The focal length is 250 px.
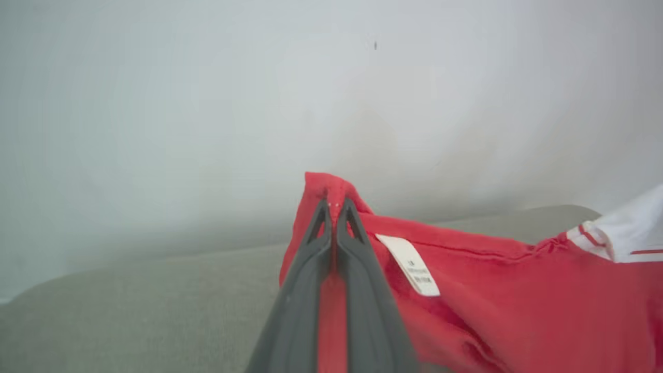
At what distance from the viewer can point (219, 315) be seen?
0.254 metres

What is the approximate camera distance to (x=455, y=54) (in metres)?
0.340

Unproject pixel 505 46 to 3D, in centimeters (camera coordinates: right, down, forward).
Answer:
(25.4, -19.0, 34.6)

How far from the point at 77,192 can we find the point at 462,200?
0.731 m

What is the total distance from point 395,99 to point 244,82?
21.3 centimetres

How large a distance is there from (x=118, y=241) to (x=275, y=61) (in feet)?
1.399

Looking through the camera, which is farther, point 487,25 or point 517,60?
point 517,60

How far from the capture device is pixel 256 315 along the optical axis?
257 millimetres

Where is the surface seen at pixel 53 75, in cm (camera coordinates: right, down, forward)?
(-30.8, -11.7, 26.4)

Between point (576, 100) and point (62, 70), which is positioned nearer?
point (62, 70)

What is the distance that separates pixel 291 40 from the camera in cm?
29.1

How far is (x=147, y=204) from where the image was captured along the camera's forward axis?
41.1 cm

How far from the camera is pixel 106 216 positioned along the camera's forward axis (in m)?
0.410

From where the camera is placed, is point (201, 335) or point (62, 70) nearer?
point (201, 335)

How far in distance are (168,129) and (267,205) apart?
202 mm

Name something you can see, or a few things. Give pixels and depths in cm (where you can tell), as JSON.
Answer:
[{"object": "garment", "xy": [492, 290]}, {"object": "white label", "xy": [415, 266]}, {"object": "pale wall", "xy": [311, 103], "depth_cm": 34.9}]

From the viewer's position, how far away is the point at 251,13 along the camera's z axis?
0.266 m

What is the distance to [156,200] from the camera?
0.408 meters
